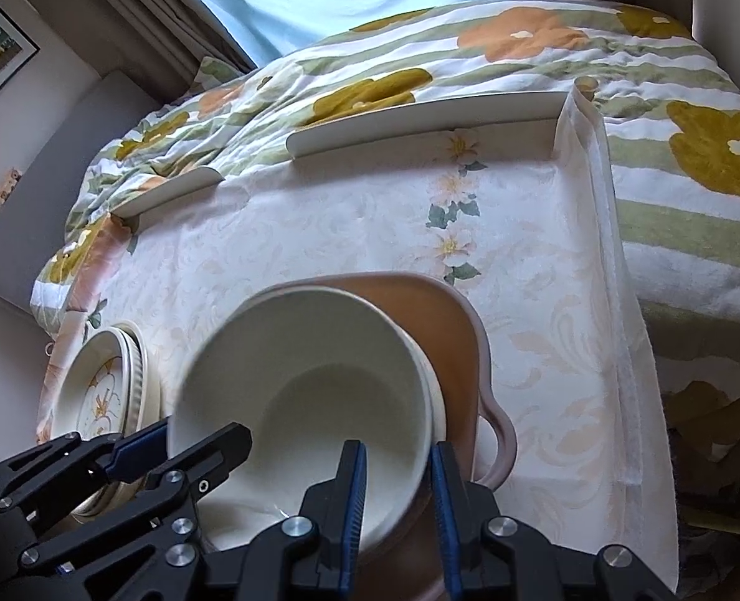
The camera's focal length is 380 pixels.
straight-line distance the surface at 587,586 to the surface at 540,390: 13 cm
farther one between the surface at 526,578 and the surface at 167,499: The surface at 167,499
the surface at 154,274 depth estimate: 39 cm
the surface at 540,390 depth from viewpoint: 17 cm
